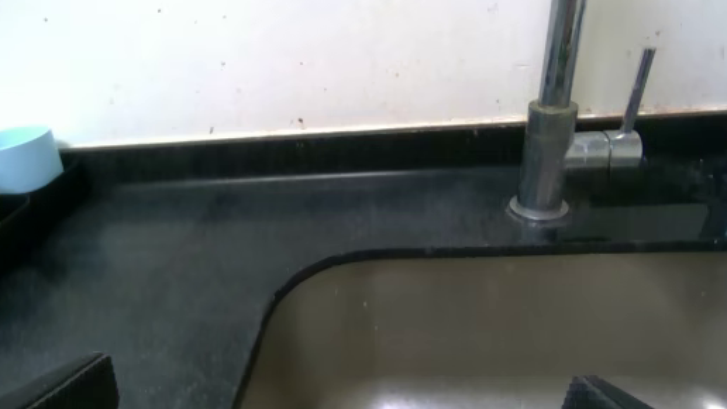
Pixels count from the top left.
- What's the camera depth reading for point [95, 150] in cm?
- 48.7 cm
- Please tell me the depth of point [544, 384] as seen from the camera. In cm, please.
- 32.5 cm
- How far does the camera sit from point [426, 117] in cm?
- 48.1 cm
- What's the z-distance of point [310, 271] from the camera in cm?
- 34.2 cm
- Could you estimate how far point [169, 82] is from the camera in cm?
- 47.5 cm
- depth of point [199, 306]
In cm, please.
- 31.7 cm
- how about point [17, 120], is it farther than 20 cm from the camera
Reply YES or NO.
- YES
